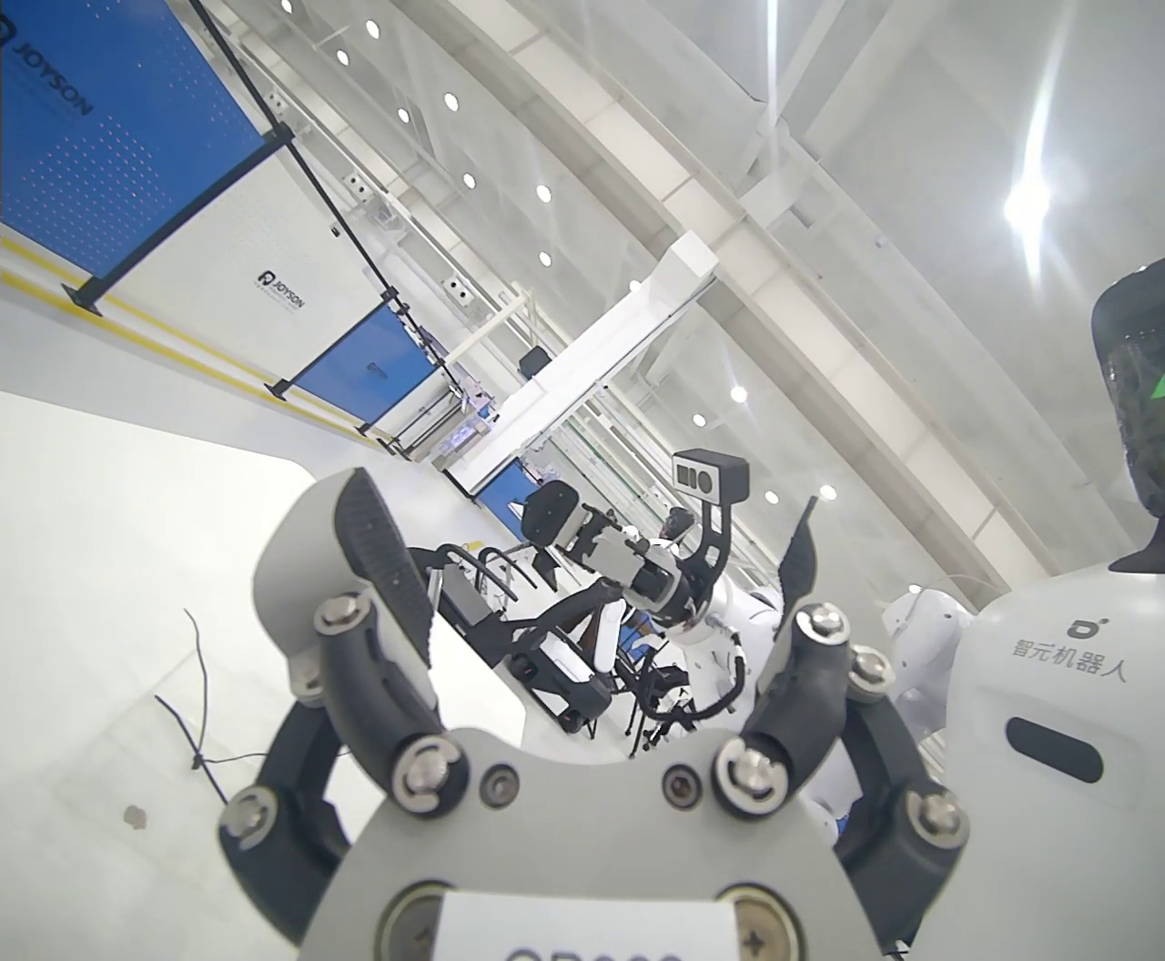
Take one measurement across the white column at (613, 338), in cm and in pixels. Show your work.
Actual size ≈ 330.1 cm
Edges: (459, 483), (709, 249)
Size in the image = sqrt((709 - 459)^2 + (483 - 249)^2) = 342 px
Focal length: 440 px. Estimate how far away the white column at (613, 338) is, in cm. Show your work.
Distance from the camera = focal length * actual size / size in the image = 440 * 330.1 / 342 = 424.7 cm
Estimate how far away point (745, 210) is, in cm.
365.6
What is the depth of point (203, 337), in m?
2.340
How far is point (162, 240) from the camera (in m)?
1.802
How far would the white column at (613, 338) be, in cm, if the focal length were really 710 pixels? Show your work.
Distance from the camera = focal length * actual size / size in the image = 710 * 330.1 / 342 = 685.3 cm
